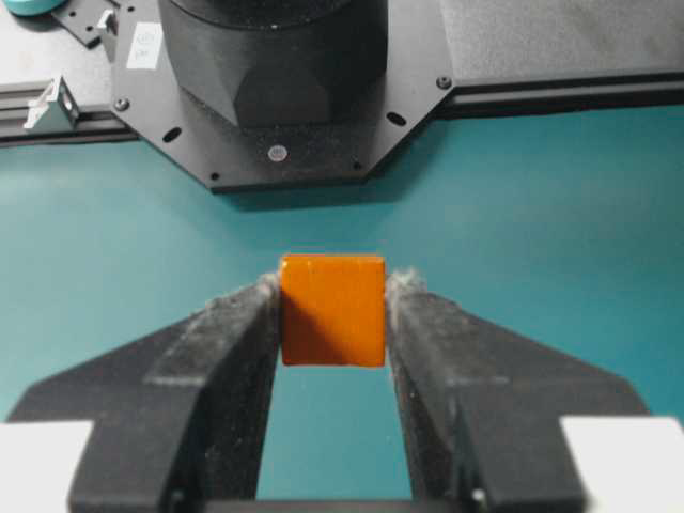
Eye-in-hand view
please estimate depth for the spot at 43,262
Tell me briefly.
About 37.9 centimetres.
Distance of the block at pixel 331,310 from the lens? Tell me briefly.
Somewhere near 15.9 centimetres.
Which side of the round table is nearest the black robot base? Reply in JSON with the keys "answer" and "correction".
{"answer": null, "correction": "No round table is visible; the black base is mounted at the far, straight edge of a flat teal surface."}
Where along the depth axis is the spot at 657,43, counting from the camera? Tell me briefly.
42.6 centimetres.
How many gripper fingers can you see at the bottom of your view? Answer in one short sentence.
I can see two gripper fingers.
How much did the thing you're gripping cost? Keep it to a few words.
Can't tell from the photo.
